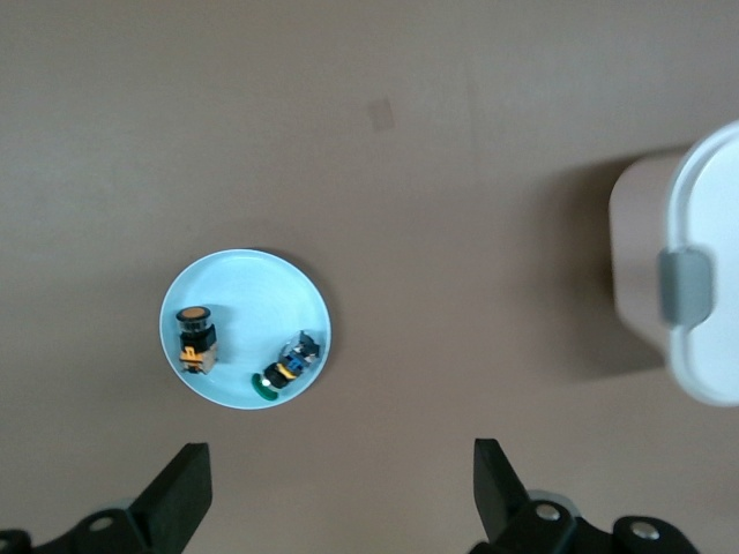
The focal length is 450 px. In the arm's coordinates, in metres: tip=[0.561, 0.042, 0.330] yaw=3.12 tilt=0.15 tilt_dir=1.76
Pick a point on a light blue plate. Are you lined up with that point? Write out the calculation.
Light blue plate: at (262, 300)
Going straight down, the gripper lands at: (353, 266)
Error right in the picture ≈ -0.102 m
Error up in the picture ≈ -0.037 m
Picture right, in the arm's axes = (cos(yaw), sin(yaw)) = (cos(3.12), sin(3.12)) = (-1.000, 0.022)
Picture up, in the arm's axes = (-sin(yaw), cos(yaw)) = (-0.022, -1.000)
Move = error right × picture right + error up × picture up = -0.102 × (-1.000, 0.022) + (-0.037) × (-0.022, -1.000) = (0.103, 0.035) m
New position = tip + move = (0.561, 0.042) + (0.103, 0.035) = (0.664, 0.077) m
Length of the move = √(0.103² + 0.035²) = 0.109 m
Lined up (within 0.02 m)? 0.109 ≥ 0.02, so no
